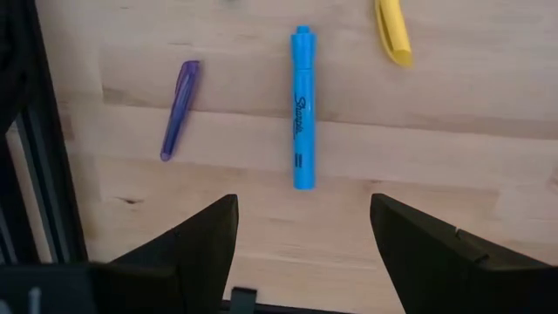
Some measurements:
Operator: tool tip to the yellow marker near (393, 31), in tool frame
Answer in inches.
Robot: right: 2.6 inches, then up: 2.8 inches, then forward: 4.5 inches
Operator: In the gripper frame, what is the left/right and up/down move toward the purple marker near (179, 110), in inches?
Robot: left: 3.6 inches, then up: 0.6 inches
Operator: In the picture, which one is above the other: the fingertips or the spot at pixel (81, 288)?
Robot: the fingertips
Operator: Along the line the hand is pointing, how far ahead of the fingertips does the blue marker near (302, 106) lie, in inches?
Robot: 4.4 inches
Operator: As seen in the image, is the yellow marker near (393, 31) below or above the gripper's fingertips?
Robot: above
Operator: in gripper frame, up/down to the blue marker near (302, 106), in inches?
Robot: up: 0.8 inches
